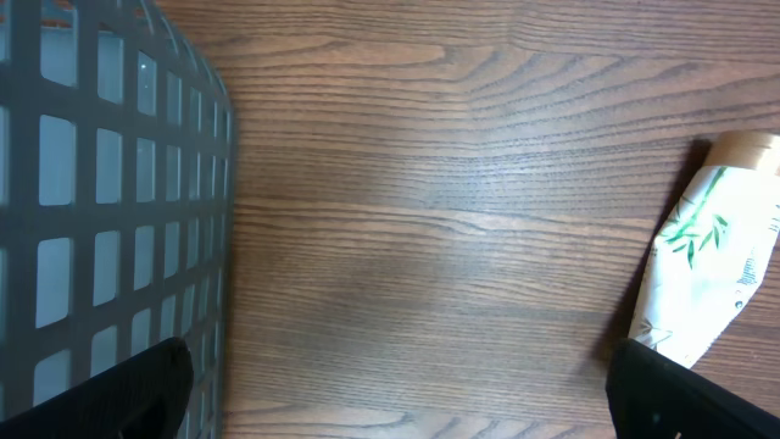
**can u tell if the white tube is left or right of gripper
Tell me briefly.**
With the gripper as reference, the white tube sits to the right.

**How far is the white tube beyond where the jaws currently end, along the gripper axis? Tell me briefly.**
To be level with the white tube, the gripper must still advance 163mm.

